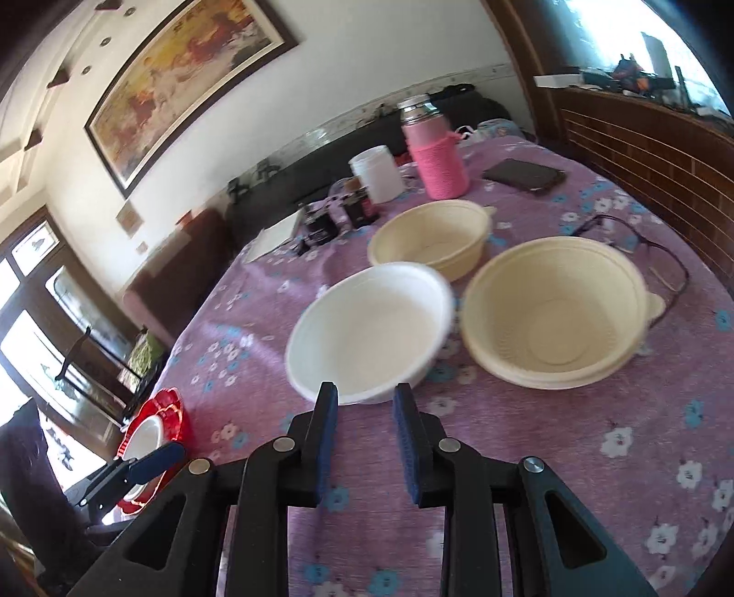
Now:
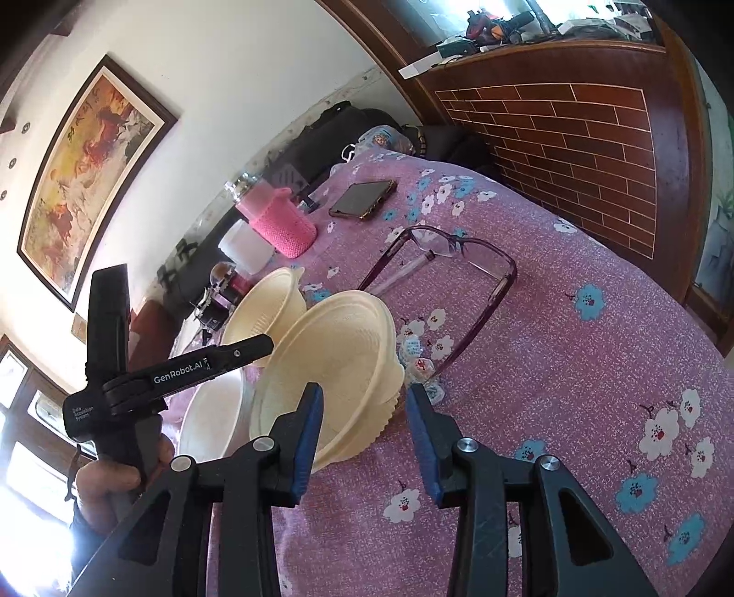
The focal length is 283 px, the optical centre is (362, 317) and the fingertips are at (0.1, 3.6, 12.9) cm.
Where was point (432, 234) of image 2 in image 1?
[621, 229]
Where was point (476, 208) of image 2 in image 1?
[651, 225]
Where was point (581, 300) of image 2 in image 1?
[719, 317]
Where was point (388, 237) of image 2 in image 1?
[563, 216]
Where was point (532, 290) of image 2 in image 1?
[691, 300]
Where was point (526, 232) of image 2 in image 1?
[688, 259]
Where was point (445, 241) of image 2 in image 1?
[632, 238]
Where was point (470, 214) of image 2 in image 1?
[647, 228]
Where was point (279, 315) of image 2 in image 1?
[475, 240]
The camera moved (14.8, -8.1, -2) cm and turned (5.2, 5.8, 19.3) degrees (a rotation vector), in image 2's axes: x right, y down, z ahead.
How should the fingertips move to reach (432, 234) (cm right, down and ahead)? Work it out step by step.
In image 1: (621, 229)
Lens distortion: too large to triangulate
Depth by eye ≈ 25.8 cm
Right of the camera ≈ 6.8 cm
Down from the camera ≈ -7.9 cm
From the fingertips = (right, down, depth) - fingertips = (6.8, -7.9, 25.8) - (0.1, 3.6, 12.9) = (6.7, -11.5, 12.9) cm
Between the fingers? no
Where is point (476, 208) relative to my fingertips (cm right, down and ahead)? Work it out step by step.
In image 1: (651, 225)
Lens distortion: too large to triangulate
Depth by eye ≈ 23.5 cm
Right of the camera ≈ 10.7 cm
Down from the camera ≈ -10.2 cm
From the fingertips = (right, down, depth) - fingertips = (10.7, -10.2, 23.5) - (0.1, 3.6, 12.9) = (10.6, -13.8, 10.6) cm
Between the fingers? no
